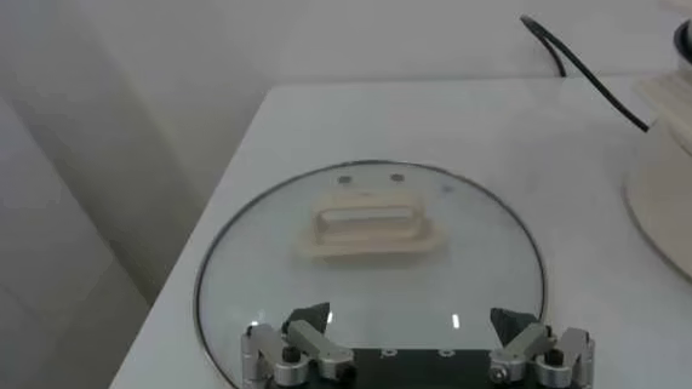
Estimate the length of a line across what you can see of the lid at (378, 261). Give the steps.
Actual size ≈ 28.6 cm
Endpoints: (195, 292), (531, 237)
Size in the image = √((531 - 195)² + (292 - 237)²) = 340 px
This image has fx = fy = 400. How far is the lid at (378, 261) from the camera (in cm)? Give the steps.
Distance from the camera = focal length · actual size / size in the image = 400 · 28.6 / 340 = 33.6 cm
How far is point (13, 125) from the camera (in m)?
0.492
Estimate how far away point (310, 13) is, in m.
0.553
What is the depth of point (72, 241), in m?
0.568
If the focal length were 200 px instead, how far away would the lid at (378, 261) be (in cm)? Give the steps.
Distance from the camera = focal length · actual size / size in the image = 200 · 28.6 / 340 = 16.8 cm
